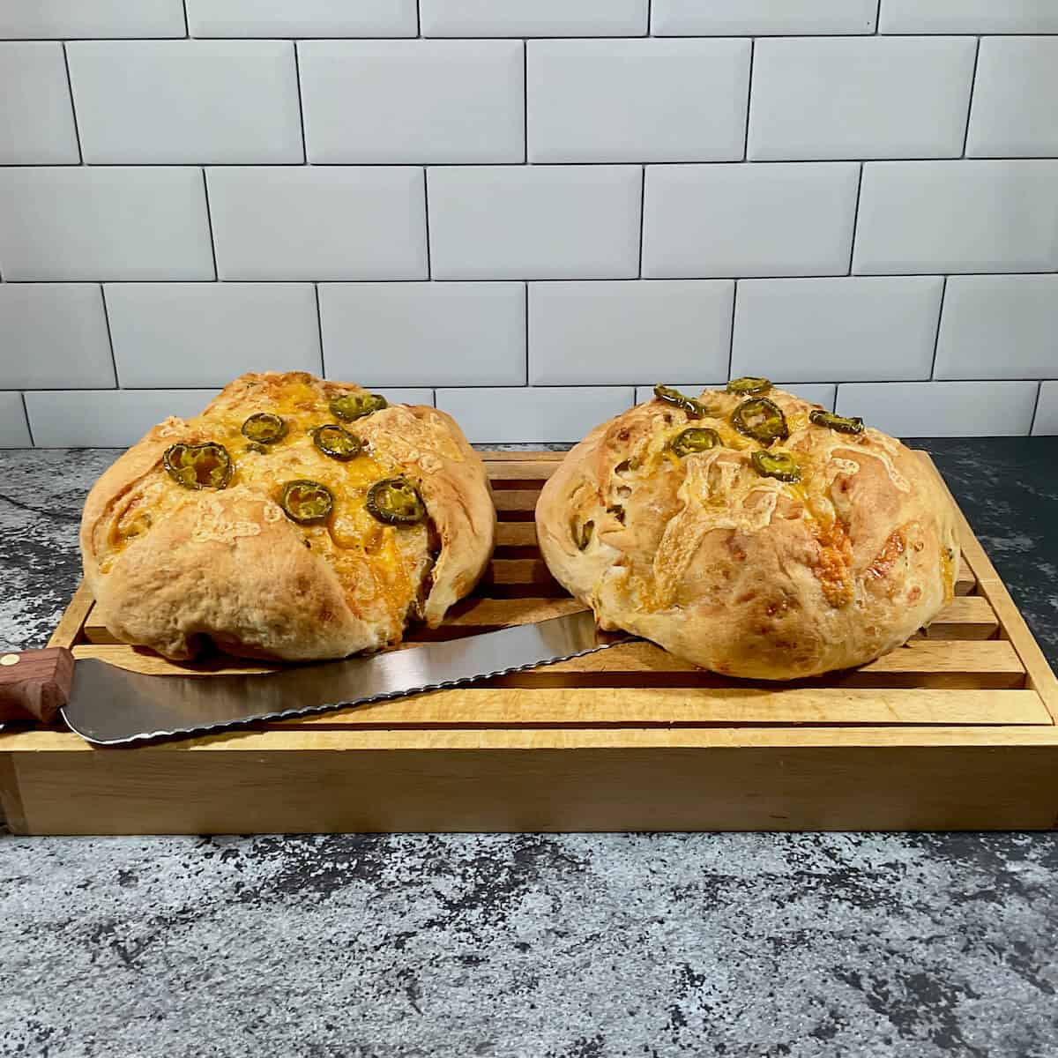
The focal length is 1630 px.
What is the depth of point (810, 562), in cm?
68.7
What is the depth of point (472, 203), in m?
0.929
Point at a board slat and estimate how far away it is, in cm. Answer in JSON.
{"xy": [671, 671], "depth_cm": 71.3}
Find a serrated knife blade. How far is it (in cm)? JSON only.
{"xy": [307, 687], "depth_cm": 69.8}
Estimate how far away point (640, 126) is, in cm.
91.0
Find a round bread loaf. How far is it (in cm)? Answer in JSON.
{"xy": [749, 531], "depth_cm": 68.9}
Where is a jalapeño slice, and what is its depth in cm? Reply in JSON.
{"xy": [197, 465], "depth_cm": 73.1}
